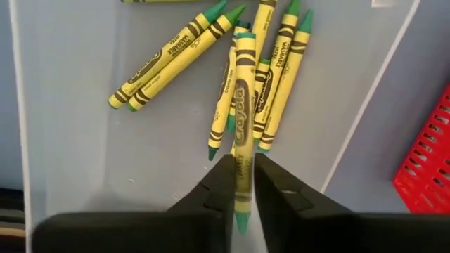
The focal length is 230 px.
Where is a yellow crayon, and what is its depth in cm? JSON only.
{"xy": [246, 62], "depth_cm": 10.0}
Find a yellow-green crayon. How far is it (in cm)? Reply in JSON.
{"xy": [226, 21], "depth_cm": 12.5}
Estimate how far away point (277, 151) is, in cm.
16.8
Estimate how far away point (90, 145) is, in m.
0.159
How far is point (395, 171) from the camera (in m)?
0.179
